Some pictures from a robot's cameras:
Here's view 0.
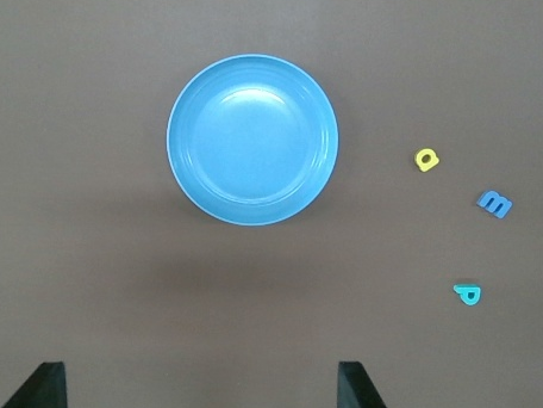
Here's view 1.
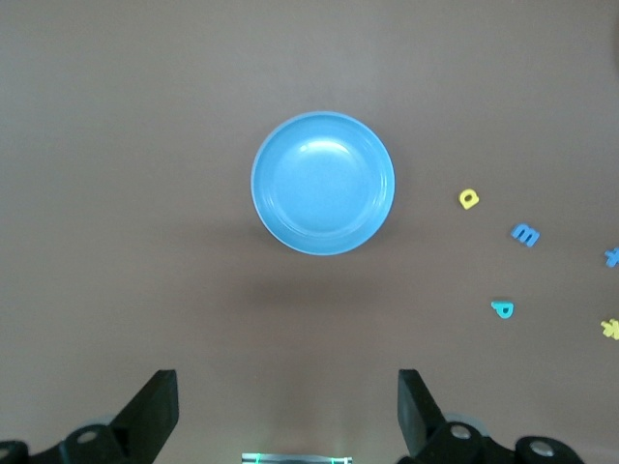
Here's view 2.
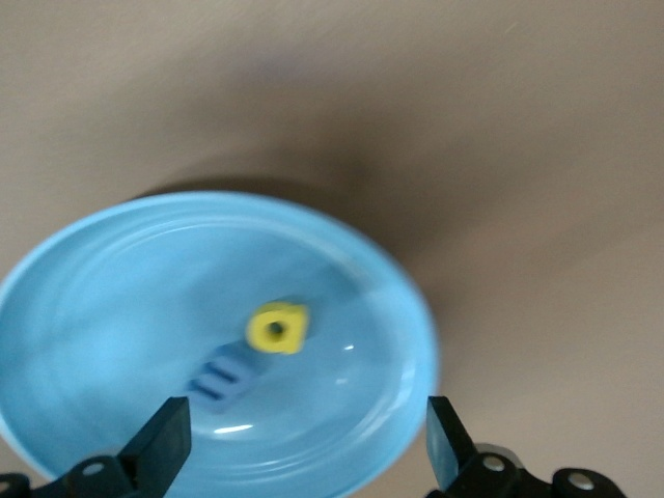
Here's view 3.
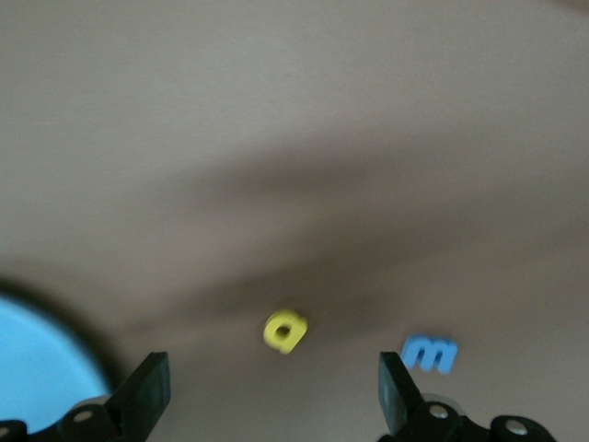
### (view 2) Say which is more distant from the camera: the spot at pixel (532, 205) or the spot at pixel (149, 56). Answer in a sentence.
Checking the spot at pixel (532, 205) against the spot at pixel (149, 56), the farther from the camera turns out to be the spot at pixel (532, 205).

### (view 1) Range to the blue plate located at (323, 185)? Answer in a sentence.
The blue plate located at (323, 185) lies at roughly 536 mm from the camera.

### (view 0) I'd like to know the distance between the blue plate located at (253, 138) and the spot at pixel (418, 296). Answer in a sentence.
The estimated distance from the spot at pixel (418, 296) to the blue plate located at (253, 138) is 299 mm.

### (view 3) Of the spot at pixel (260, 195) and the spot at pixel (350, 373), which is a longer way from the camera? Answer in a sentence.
Measured from the camera, the farther of the spot at pixel (260, 195) and the spot at pixel (350, 373) is the spot at pixel (350, 373).

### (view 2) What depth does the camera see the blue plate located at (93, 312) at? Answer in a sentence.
From the lens, the blue plate located at (93, 312) is about 180 mm away.

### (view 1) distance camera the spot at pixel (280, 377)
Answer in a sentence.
Relative to the camera, the spot at pixel (280, 377) sits at a depth of 618 mm.

